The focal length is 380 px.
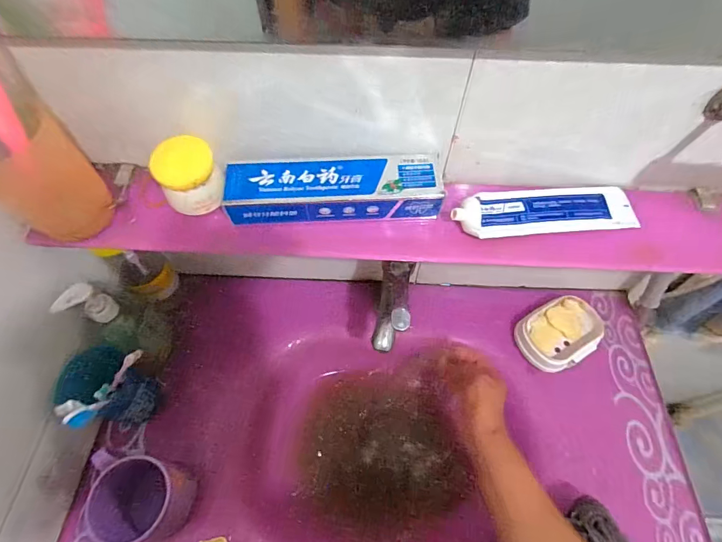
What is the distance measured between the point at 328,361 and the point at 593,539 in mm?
396

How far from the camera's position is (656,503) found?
1.616 feet

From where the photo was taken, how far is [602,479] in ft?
1.668

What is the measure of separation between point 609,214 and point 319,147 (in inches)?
12.40

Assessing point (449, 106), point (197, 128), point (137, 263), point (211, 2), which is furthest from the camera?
point (211, 2)

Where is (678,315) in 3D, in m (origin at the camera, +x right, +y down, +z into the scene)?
(0.503, 0.070, 0.605)

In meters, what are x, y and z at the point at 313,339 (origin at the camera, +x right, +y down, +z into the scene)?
(-0.079, 0.113, 0.633)

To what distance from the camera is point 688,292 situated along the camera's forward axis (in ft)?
1.878

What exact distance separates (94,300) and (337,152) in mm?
336

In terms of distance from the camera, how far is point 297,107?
0.363 m

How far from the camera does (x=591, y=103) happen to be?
1.160ft

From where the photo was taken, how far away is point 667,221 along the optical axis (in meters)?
0.404

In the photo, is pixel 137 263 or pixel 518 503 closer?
pixel 518 503

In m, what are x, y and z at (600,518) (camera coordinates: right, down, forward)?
(0.271, 0.280, 0.432)

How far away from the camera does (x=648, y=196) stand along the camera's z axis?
0.422 m

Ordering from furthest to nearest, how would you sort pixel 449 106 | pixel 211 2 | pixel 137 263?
pixel 211 2
pixel 137 263
pixel 449 106

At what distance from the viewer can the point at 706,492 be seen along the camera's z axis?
1291mm

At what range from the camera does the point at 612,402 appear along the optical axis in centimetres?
55.8

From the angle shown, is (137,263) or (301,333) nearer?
(137,263)

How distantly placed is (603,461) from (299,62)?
0.616 m

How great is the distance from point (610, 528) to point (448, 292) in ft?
1.155

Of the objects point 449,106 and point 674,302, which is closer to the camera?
point 449,106

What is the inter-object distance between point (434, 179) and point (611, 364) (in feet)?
1.436
